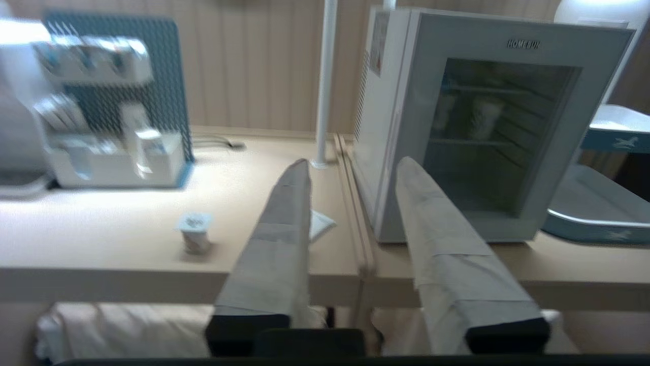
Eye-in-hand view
[request] what is distance of the spot at 385,288 to the camera
Use millimeters. Roughly is fine. Format: JSON
[reply] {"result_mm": 669}
[request] Okay, the spot at 353,38 versus the spot at 50,22: which one's closer to the camera? Format: JSON
[reply] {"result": "spot at 50,22"}
[request] i need the depth for the spot at 218,54
Use millimeters. Roughly is fine. Format: JSON
[reply] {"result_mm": 1078}
[request] Compute the norm of the vector from the spot at 353,38 to the spot at 621,40. Use millimeters. Roughly is fine. Format: JSON
[reply] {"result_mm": 706}
